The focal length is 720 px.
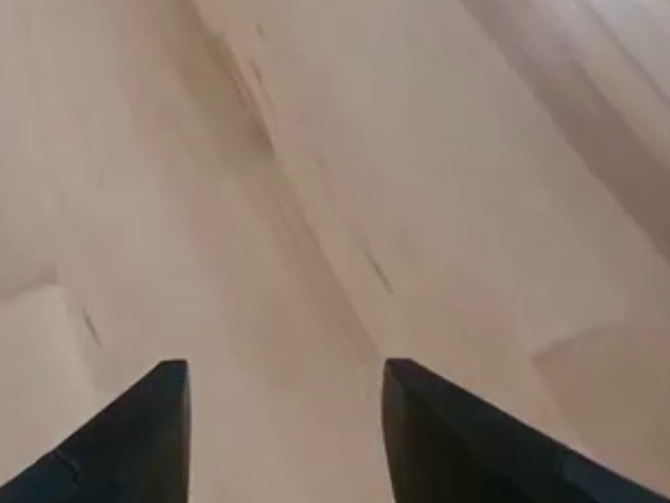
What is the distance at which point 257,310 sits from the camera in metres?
0.24

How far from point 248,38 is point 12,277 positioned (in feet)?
0.46

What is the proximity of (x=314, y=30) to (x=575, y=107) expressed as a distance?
11.0cm

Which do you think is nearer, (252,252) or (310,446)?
(310,446)

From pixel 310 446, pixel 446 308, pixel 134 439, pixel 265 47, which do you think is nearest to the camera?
pixel 134 439

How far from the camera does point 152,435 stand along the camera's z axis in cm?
7.6

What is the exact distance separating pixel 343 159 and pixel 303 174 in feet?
0.06

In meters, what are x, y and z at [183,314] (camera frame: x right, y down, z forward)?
(-0.051, 0.021, 0.239)

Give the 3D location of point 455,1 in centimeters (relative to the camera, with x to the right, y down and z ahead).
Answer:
(5.1, -10.9, 32.8)

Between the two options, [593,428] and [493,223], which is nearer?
[593,428]

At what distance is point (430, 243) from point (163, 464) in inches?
7.72

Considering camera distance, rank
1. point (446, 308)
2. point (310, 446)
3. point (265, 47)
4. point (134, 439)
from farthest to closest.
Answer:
point (265, 47) → point (446, 308) → point (310, 446) → point (134, 439)

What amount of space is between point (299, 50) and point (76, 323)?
14.8 centimetres

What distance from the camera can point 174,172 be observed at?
0.872 ft

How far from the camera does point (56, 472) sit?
6.6 centimetres

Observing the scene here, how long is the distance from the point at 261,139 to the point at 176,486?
8.06 inches

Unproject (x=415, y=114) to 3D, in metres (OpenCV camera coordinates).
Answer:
(0.030, -0.054, 0.294)

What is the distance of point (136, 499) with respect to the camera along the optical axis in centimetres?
6.7

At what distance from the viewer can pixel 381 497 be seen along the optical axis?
21.9 centimetres

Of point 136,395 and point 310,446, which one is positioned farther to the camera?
point 310,446

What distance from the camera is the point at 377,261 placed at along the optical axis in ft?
0.85

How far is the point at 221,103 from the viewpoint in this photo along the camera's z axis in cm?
28.4

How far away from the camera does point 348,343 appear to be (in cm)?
24.2
